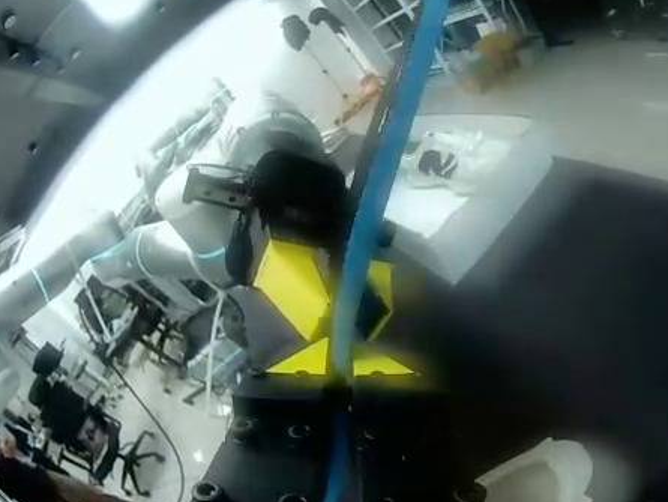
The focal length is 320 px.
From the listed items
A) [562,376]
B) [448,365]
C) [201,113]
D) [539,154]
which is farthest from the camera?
[201,113]

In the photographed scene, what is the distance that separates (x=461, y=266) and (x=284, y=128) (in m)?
0.317

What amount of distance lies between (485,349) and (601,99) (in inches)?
88.54

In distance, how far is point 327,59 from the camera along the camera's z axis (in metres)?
4.116

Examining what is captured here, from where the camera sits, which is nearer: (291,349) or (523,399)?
(523,399)

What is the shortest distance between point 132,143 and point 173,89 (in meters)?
0.936

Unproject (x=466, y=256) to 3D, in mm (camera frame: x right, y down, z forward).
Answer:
(189, 10, 428)

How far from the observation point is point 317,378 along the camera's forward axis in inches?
3.43

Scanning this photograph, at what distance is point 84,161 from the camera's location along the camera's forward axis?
3377 millimetres

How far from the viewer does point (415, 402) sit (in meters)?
0.077

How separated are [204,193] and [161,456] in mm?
2647

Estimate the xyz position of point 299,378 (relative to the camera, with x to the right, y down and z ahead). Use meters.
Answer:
(-0.010, 0.037, 0.086)

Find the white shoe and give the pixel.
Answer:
(535, 484)

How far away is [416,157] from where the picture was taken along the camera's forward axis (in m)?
0.612

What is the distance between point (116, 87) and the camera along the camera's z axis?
3.224 metres

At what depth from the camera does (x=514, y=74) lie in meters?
2.430

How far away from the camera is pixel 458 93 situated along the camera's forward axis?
2927mm

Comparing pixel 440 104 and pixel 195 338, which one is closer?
pixel 195 338
